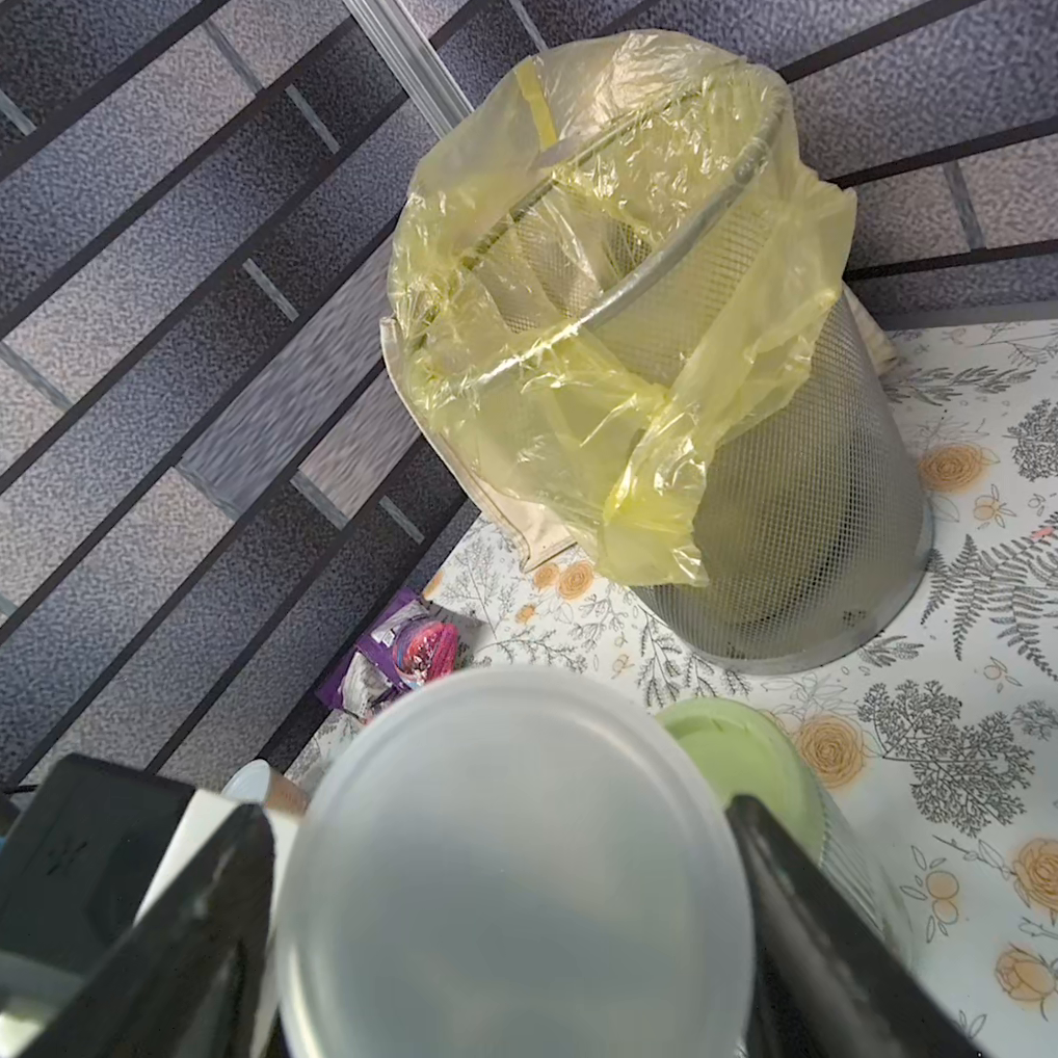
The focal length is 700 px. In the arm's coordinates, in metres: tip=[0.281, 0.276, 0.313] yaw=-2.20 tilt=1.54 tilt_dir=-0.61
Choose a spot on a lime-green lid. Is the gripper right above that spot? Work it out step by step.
Lime-green lid: pixel (742, 761)
Going straight down, the gripper lands at: (490, 839)
Gap right in the image ≈ -0.005 m, after correcting for the viewing angle (in raw pixels, the point is right of the landing spot)
Gap up in the image ≈ 0.120 m
Image right, in the arm's axes = (cos(yaw), sin(yaw)) = (cos(-2.20), sin(-2.20)) = (-0.589, -0.808)
Image up, in the arm's axes = (-sin(yaw), cos(yaw)) = (0.808, -0.589)
Move = gap right × image right + gap up × image up = -0.005 × (-0.589, -0.808) + 0.120 × (0.808, -0.589) = (0.100, -0.067) m
Goal = tip + move = (0.281, 0.276) + (0.100, -0.067) = (0.381, 0.209) m
Distance to move = √(0.100² + (-0.067)²) = 0.120 m
Lined up (within 0.02 m)? 0.120 ≥ 0.02, so no
